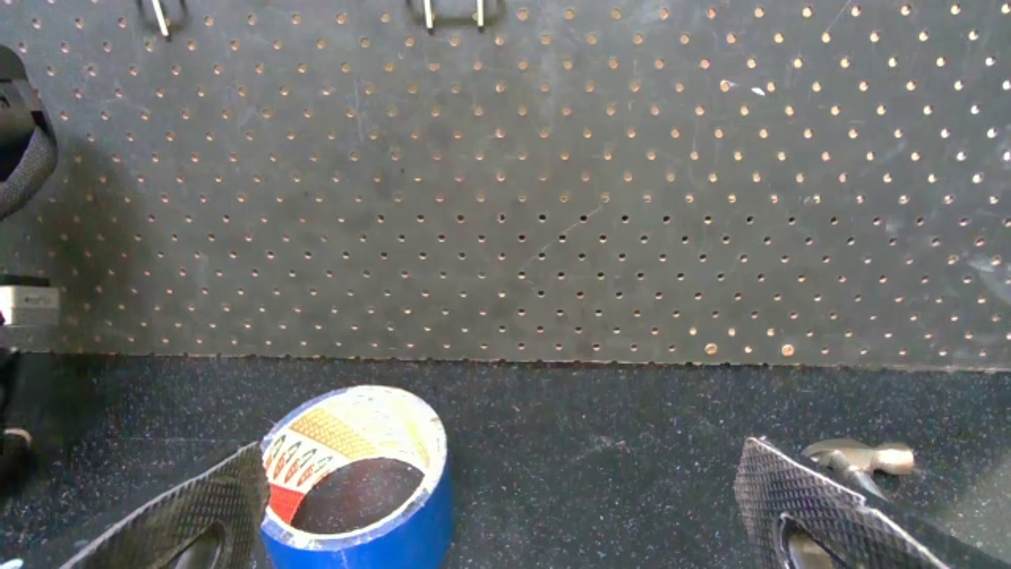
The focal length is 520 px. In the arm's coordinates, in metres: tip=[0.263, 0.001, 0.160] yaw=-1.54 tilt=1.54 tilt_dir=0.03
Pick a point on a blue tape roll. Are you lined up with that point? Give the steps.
Blue tape roll: at (356, 473)
Going straight down, the gripper lands: below the picture
Error right in the picture ≈ -0.084 m
Error up in the picture ≈ 0.123 m
Picture right, in the arm's axes = (cos(yaw), sin(yaw)) = (cos(-1.54), sin(-1.54)) = (0.031, -1.000)
Picture up, in the arm's axes = (-sin(yaw), cos(yaw)) = (1.000, 0.031)
Move = error right × picture right + error up × picture up = -0.084 × (0.031, -1.000) + 0.123 × (1.000, 0.031) = (0.120, 0.088) m
Target = tip + move = (0.263, 0.001) + (0.120, 0.088) = (0.383, 0.089) m
Distance to move = √(0.120² + 0.088²) = 0.149 m
Lined up (within 0.02 m)? 0.149 ≥ 0.02, so no
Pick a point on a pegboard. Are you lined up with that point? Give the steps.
Pegboard: at (634, 188)
Going straight down, the gripper lands: below the picture
Error right in the picture ≈ 0.076 m
Error up in the picture ≈ 0.234 m
Picture right, in the arm's axes = (cos(yaw), sin(yaw)) = (cos(-1.54), sin(-1.54)) = (0.031, -1.000)
Picture up, in the arm's axes = (-sin(yaw), cos(yaw)) = (1.000, 0.031)
Move = error right × picture right + error up × picture up = 0.076 × (0.031, -1.000) + 0.234 × (1.000, 0.031) = (0.236, -0.069) m
Target = tip + move = (0.263, 0.001) + (0.236, -0.069) = (0.499, -0.068) m
Distance to move = √(0.236² + (-0.069)²) = 0.246 m
Lined up (within 0.02 m)? 0.246 ≥ 0.02, so no
